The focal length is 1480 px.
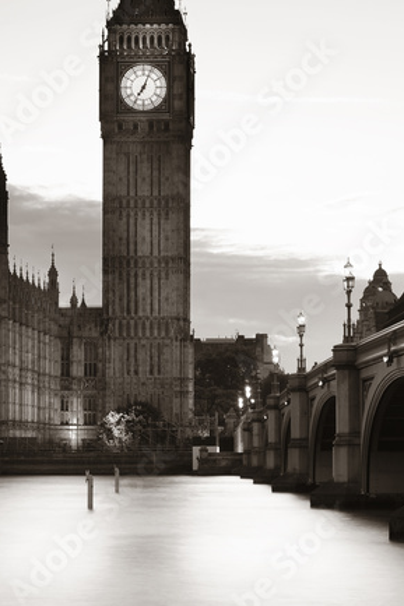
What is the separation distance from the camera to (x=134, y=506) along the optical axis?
58439 millimetres

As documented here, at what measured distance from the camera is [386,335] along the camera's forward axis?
45.5m

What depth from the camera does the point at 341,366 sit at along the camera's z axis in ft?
179

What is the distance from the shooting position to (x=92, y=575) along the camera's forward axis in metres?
27.7

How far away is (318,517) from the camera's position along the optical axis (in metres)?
48.9

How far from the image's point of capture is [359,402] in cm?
5455

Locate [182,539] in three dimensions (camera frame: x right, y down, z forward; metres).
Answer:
(-0.50, 6.10, 38.02)

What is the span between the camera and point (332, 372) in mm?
60562

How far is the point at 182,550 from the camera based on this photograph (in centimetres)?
3412

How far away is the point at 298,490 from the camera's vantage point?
73824 mm
